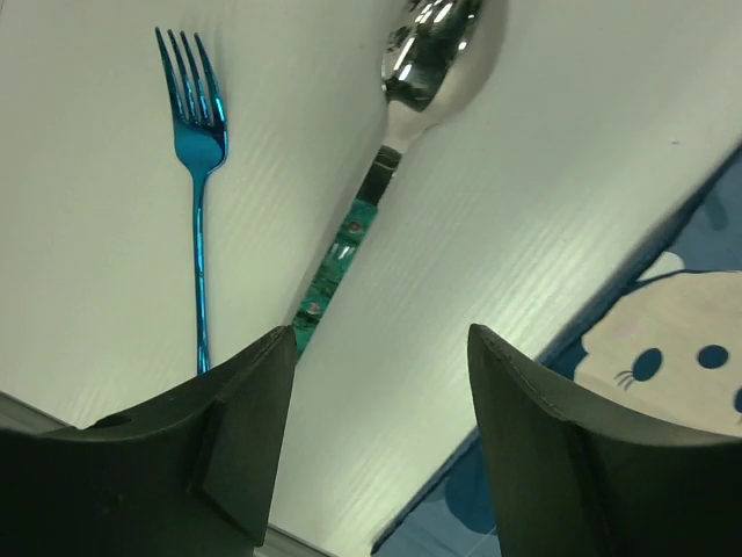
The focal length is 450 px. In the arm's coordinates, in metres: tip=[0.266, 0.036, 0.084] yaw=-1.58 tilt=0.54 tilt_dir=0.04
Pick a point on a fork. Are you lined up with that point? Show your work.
Fork: pixel (199, 122)
Where the gripper would land: (385, 270)
Gap right in the picture ≈ -0.081 m
Gap up in the picture ≈ 0.067 m
Picture right, in the arm's axes = (cos(yaw), sin(yaw)) = (cos(-1.58), sin(-1.58)) = (-0.009, -1.000)
Picture up, in the arm's axes = (-sin(yaw), cos(yaw)) = (1.000, -0.009)
Move = gap right · picture right + gap up · picture up = -0.081 · (-0.009, -1.000) + 0.067 · (1.000, -0.009) = (0.068, 0.080) m
Goal = tip + move = (0.266, 0.036) + (0.068, 0.080) = (0.334, 0.116) m
Length of the move = √(0.068² + 0.080²) = 0.105 m
Lined up (within 0.02 m)? 0.105 ≥ 0.02, so no
